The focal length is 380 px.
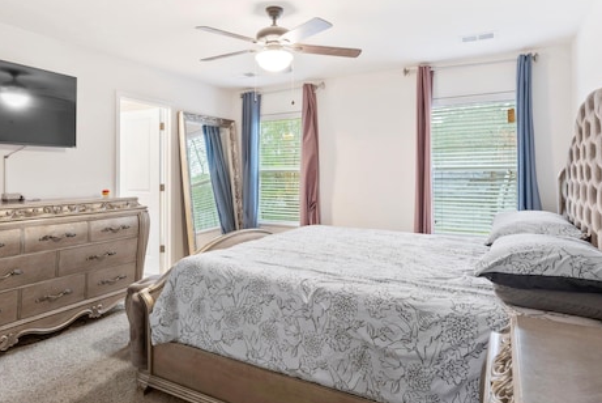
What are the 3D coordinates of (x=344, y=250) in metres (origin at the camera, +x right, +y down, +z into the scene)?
(0.29, 0.34, 2.74)

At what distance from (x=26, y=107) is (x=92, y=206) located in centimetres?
99

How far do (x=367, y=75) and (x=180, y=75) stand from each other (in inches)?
93.3

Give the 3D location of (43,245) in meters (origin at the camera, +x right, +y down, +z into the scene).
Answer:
(-2.03, 0.34, 2.82)

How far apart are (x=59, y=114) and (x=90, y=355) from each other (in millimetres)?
2096

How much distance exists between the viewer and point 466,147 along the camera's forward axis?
4.38 m

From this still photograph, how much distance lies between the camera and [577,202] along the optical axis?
8.71 feet

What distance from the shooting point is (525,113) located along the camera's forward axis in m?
3.96

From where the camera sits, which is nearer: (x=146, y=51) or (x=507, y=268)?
(x=507, y=268)

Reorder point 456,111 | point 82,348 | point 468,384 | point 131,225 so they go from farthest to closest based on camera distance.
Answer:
point 456,111 → point 131,225 → point 82,348 → point 468,384

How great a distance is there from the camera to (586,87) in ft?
10.5

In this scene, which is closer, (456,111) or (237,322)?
(237,322)

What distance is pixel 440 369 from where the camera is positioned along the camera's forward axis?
1.61m

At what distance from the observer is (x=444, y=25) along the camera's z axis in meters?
3.27

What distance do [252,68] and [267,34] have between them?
1859mm

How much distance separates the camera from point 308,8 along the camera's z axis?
2823 mm

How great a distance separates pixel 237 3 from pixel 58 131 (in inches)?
79.2

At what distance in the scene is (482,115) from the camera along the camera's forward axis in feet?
14.1

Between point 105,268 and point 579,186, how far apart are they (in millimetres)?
3711

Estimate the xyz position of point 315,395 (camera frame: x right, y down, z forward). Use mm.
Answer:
(55, 885, 1814)

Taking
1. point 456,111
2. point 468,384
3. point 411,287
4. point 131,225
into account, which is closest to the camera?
point 468,384

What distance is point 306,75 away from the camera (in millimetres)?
4822

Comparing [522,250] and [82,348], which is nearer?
[522,250]
